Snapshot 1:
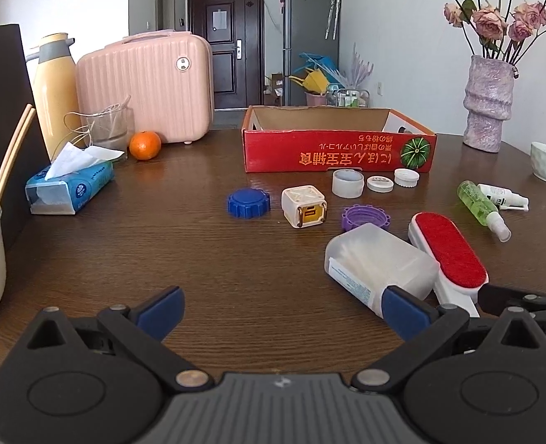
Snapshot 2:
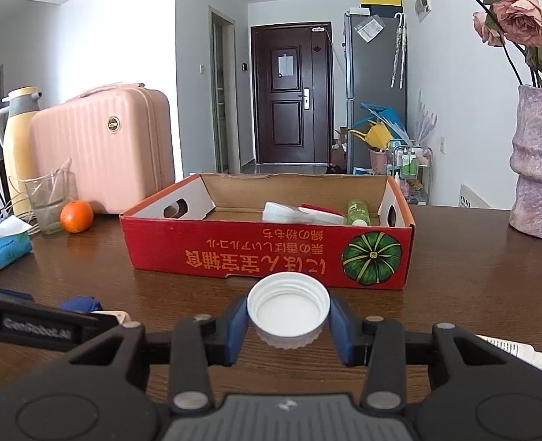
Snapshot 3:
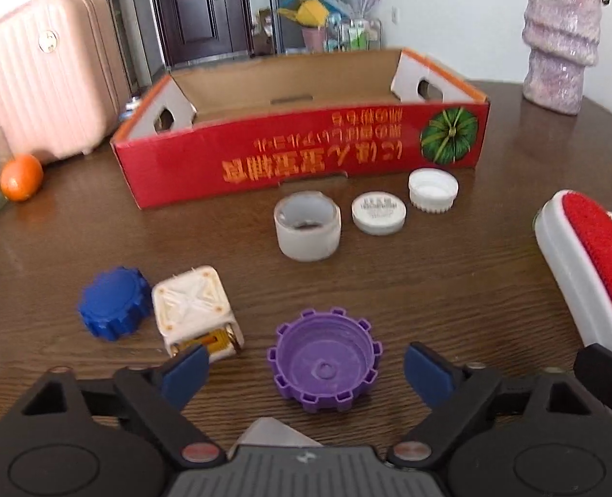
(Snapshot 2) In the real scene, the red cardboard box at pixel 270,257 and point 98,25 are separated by three hundred forty centimetres, point to point.
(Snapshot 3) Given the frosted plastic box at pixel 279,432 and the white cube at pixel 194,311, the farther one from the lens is the white cube.
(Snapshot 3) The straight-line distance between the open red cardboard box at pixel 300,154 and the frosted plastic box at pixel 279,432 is twenty-two centimetres.
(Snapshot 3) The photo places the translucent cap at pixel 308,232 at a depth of twenty-three centimetres.
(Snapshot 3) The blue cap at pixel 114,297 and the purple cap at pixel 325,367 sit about fourteen centimetres from each other.
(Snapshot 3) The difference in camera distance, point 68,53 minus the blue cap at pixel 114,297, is eleven centimetres.
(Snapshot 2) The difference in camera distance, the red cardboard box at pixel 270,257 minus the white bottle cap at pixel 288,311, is twenty centimetres.
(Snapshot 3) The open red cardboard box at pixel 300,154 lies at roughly twenty-nine centimetres from the camera.
